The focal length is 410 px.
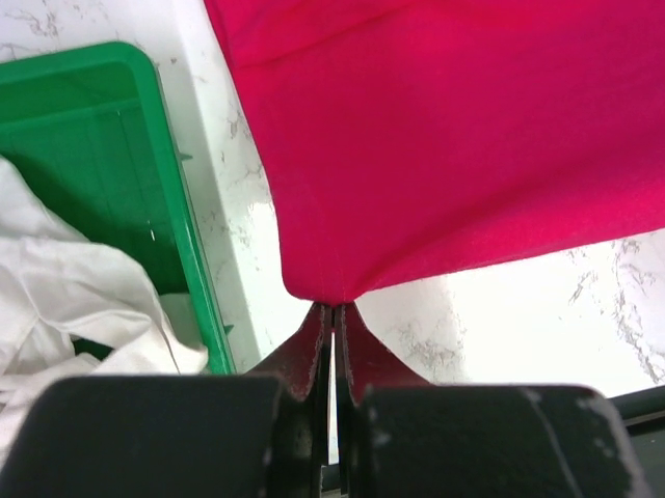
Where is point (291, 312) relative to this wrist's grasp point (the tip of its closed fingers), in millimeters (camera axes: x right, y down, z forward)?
(-34, 29, 164)

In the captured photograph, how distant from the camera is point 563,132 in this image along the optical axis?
215 mm

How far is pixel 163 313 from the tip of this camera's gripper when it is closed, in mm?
132

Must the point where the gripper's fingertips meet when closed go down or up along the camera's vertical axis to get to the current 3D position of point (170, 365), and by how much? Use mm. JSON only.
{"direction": "down", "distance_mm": 47}

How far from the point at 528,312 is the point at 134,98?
334 millimetres

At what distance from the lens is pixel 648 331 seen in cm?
33.5

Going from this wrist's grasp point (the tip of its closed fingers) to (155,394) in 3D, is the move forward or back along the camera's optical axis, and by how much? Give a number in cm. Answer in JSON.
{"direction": "back", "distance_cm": 11.7}

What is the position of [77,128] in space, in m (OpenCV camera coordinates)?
(-0.182, -0.086, 0.281)

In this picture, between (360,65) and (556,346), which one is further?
(556,346)

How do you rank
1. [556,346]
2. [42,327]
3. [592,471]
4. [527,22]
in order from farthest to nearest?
[556,346] > [42,327] > [527,22] > [592,471]

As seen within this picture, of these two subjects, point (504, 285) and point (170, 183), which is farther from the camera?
point (504, 285)

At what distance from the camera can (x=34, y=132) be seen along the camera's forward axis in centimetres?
27.9

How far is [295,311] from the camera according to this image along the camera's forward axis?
31.4 cm

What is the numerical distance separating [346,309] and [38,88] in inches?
9.31

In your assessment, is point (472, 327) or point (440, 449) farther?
point (472, 327)

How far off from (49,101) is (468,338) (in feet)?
1.110

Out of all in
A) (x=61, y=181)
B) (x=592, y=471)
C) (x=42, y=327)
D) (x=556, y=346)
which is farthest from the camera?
(x=556, y=346)

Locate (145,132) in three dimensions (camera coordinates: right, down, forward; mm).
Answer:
(-136, -84, 285)

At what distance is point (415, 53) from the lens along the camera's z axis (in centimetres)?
21.6

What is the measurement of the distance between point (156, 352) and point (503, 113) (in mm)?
232

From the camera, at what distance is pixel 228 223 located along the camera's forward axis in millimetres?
300

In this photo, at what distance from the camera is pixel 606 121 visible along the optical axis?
0.704 feet

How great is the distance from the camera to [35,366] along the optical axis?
258mm

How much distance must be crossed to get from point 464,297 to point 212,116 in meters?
0.233

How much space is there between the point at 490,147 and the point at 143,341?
21.6 cm

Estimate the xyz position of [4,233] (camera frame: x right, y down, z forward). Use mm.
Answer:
(-201, -10, 242)

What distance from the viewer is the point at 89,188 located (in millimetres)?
288
